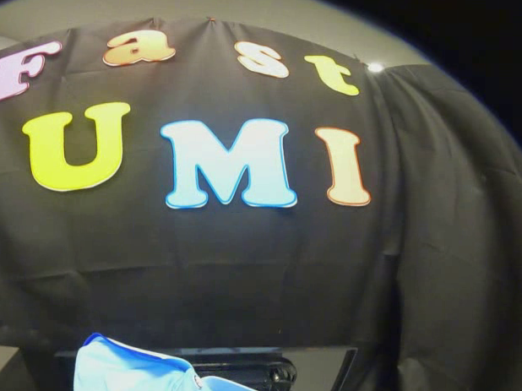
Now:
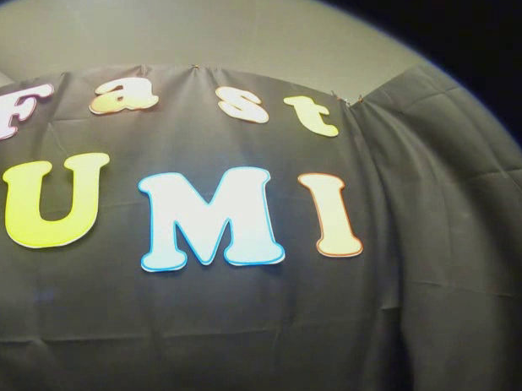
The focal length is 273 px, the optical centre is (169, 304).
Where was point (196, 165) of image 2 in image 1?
[216, 115]
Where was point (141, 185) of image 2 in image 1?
[163, 131]
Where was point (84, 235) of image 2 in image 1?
[110, 177]
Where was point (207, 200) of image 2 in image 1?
[227, 147]
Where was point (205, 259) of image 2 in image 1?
[224, 199]
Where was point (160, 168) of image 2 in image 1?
[180, 116]
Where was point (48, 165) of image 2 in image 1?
[68, 115]
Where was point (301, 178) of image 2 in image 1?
[318, 131]
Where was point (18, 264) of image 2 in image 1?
[48, 207]
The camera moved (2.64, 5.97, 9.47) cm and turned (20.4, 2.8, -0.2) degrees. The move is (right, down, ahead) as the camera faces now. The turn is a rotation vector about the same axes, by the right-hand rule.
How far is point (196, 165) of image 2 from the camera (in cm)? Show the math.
Same point in image 1: (216, 115)
Lens distortion: too large to triangulate
Estimated depth: about 63.0 cm
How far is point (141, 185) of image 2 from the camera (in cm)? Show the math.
Same point in image 1: (163, 131)
Lens distortion: too large to triangulate
Estimated depth: about 64.3 cm
